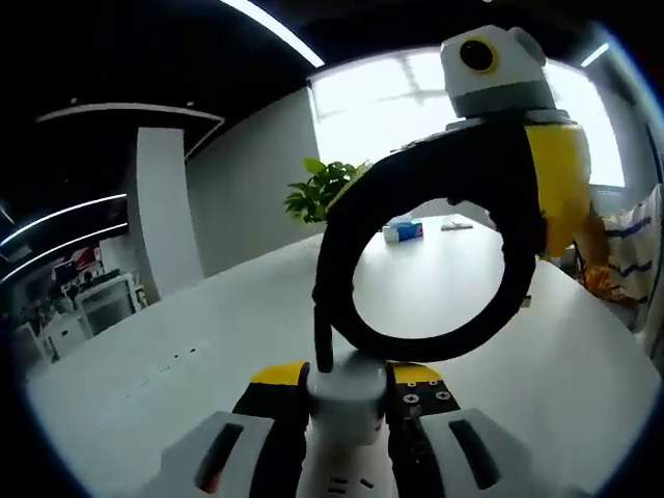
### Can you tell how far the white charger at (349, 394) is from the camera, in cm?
8.0 centimeters

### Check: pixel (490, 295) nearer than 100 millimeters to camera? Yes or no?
no

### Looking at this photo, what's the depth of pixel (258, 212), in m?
2.531 meters

